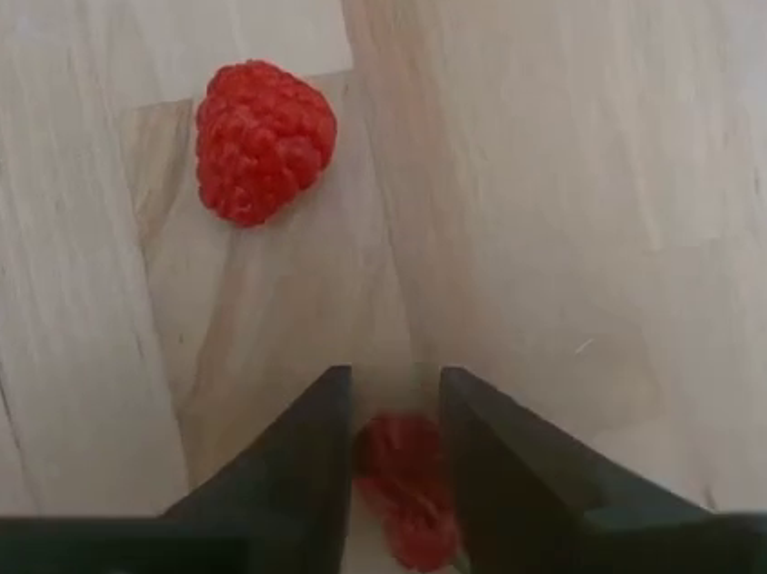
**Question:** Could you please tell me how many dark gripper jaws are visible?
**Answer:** Two jaws.

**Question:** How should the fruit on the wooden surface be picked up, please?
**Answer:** Very gently, with a light grip.

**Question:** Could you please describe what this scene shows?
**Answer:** The camera looks down on a pale wooden surface with visible grain and plank seams. A red raspberry sits in the open toward the upper left, and another blurry red, berry-like item is between the dark gripper jaws at the bottom. The rest of the surface in view is mostly bare.

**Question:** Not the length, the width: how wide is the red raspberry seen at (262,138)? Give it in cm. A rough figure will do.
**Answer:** 2 cm

